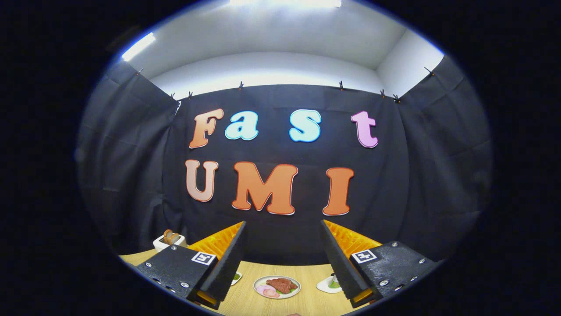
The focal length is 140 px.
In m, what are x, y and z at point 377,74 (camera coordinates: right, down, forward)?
(1.096, -1.201, 1.078)

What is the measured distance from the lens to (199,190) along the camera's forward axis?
78.9 cm

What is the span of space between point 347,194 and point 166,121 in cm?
142.6

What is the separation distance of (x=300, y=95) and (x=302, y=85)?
4.72 inches

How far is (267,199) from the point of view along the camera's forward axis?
0.745 m

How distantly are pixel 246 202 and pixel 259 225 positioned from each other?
0.169m

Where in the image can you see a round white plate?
(277,287)

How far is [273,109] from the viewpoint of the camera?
0.821 metres

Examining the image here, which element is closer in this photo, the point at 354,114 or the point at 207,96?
the point at 354,114

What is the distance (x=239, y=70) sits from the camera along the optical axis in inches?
39.36

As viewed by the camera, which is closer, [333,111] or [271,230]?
[271,230]

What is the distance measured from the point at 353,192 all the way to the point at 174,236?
0.984 meters

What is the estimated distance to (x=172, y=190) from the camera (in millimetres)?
793

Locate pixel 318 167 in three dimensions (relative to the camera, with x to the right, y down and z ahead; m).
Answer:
(0.181, 0.023, 0.746)

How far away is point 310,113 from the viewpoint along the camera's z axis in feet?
2.609

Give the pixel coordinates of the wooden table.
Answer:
[307,272]

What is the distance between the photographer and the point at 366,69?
3.487 feet

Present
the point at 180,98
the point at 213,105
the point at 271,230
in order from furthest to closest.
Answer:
the point at 180,98 > the point at 213,105 > the point at 271,230

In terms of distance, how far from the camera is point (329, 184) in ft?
2.401
